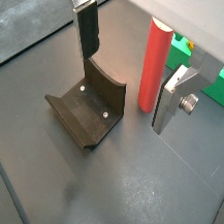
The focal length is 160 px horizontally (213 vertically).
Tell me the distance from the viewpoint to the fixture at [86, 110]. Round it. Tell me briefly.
The fixture at [86, 110] sits 13 inches from the camera.

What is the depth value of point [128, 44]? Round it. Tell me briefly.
The distance between the lens and point [128, 44] is 18 inches.

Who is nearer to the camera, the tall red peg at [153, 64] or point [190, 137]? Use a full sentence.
Between point [190, 137] and the tall red peg at [153, 64], the nearer to the camera turns out to be the tall red peg at [153, 64].

